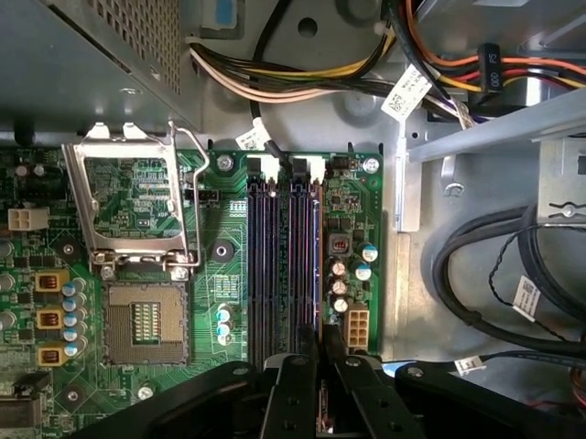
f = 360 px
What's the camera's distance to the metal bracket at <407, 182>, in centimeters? 18.6 centimeters.
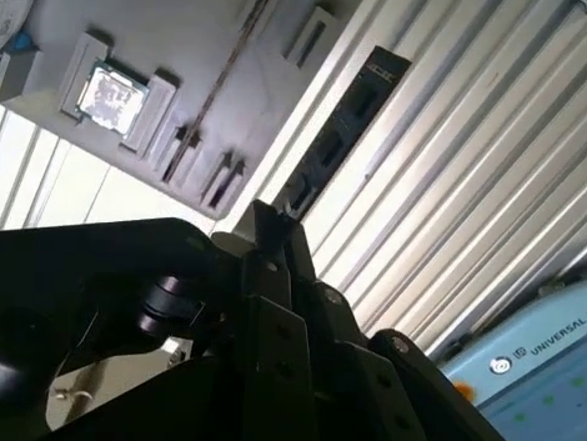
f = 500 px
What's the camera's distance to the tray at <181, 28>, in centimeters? 30.6 centimeters.
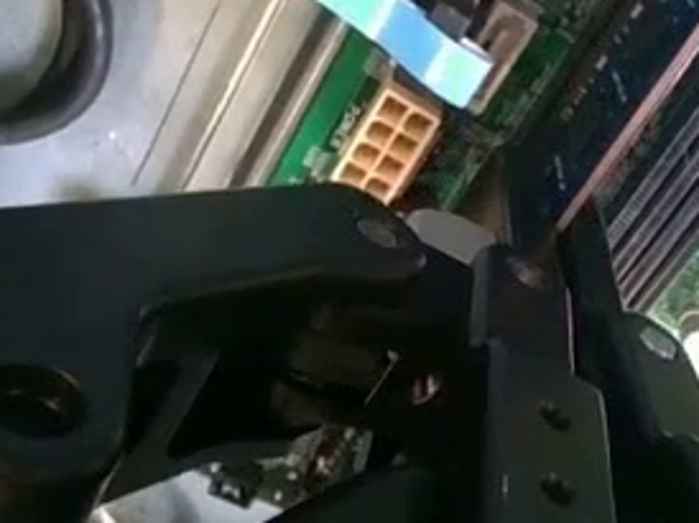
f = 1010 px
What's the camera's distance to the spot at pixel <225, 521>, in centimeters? 22.4 centimeters.
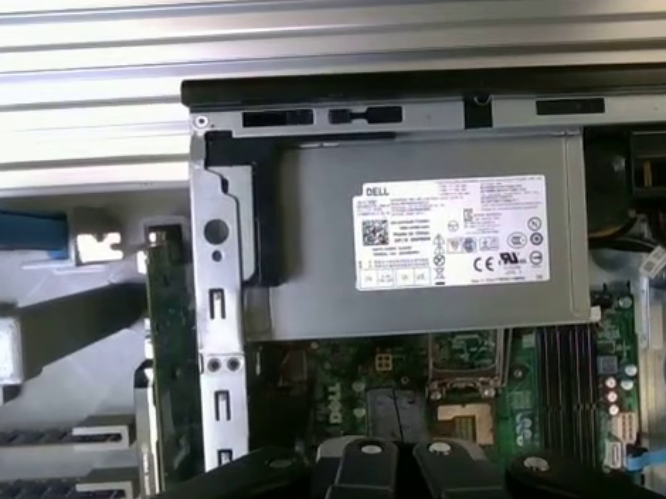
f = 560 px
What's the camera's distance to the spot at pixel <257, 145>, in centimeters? 21.3 centimeters.
